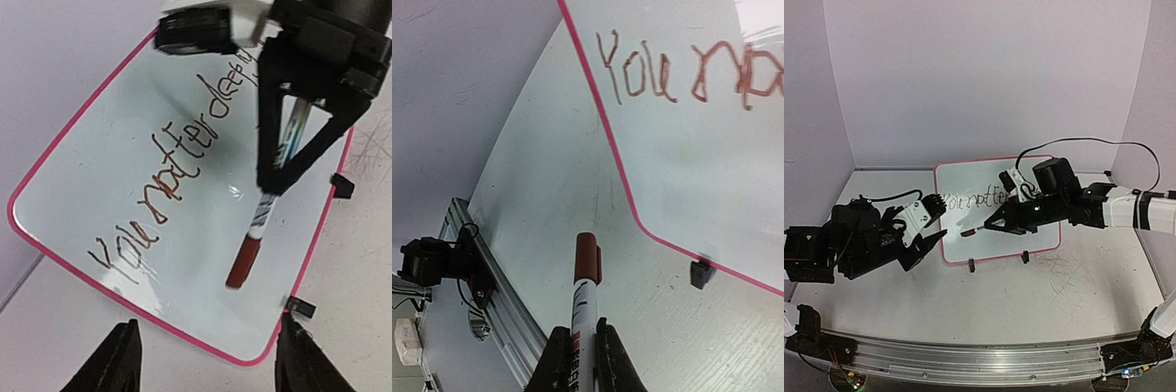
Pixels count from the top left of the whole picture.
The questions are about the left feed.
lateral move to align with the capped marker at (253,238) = 2.6 centimetres to the right
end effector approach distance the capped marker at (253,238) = 11.3 centimetres
